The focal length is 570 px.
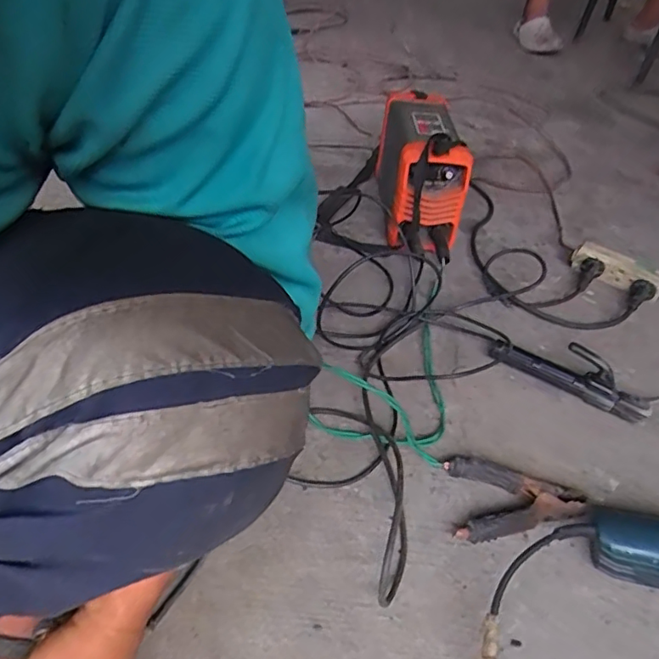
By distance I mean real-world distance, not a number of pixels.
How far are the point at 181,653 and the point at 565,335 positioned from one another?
2.009 feet

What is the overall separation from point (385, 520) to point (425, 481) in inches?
2.50

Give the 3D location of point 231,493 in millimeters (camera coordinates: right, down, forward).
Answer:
(-33, 55, 191)

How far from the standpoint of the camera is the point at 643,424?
68.0cm

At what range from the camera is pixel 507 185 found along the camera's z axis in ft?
3.454

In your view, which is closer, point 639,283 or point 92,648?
point 92,648

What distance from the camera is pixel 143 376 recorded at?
0.167 meters

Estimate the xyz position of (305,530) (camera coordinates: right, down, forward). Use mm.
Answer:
(-24, 195, 549)

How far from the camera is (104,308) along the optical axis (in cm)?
16.7

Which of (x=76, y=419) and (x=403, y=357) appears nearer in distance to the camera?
(x=76, y=419)

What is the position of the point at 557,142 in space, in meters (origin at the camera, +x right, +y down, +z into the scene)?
(0.505, -0.415, 1.253)

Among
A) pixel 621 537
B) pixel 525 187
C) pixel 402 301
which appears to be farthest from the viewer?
pixel 525 187

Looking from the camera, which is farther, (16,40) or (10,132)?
(10,132)

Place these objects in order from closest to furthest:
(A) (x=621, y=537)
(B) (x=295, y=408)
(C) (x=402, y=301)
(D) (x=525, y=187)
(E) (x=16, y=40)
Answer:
(E) (x=16, y=40) → (B) (x=295, y=408) → (A) (x=621, y=537) → (C) (x=402, y=301) → (D) (x=525, y=187)

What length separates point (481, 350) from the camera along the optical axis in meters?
0.732

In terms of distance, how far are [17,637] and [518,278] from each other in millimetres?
768

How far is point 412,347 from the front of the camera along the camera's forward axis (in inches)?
29.50

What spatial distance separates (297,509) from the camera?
56.3 cm

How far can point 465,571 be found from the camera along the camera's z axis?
52.9 centimetres

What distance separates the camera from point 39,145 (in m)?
0.196

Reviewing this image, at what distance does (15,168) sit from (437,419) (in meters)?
0.545

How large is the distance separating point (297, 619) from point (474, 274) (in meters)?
0.547

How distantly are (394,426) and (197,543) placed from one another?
17.17 inches
